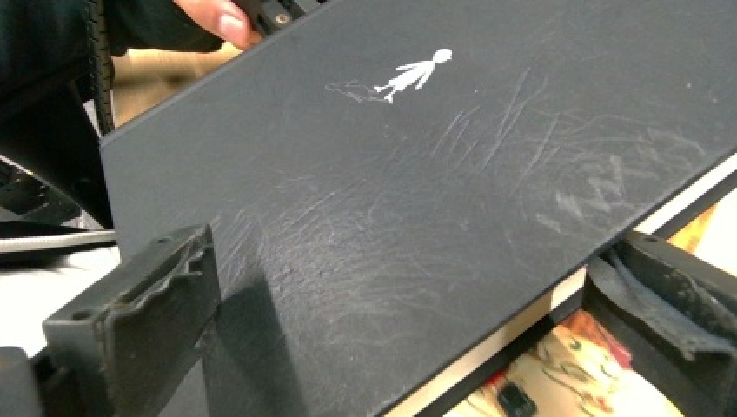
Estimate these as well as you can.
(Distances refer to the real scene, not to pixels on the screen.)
(1) Find the distance between the spot at pixel (379, 72) and the spot at pixel (491, 357). A rough figure will do. Spell it out.
Solution: ten centimetres
(2) Relative to the camera, is the spot at pixel (379, 72) nearer than the spot at pixel (560, 351)?
Solution: no
(3) What distance separates the spot at pixel (96, 237) from the spot at pixel (87, 275)? A rough figure will do. Spell it out.
Solution: seven centimetres
(4) Which is nearer to us in this shot, the spot at pixel (491, 357) or the spot at pixel (87, 275)?
Solution: the spot at pixel (491, 357)
(5) Need the closer of the spot at pixel (671, 258) and the spot at pixel (103, 249) to the camera.
Solution: the spot at pixel (671, 258)
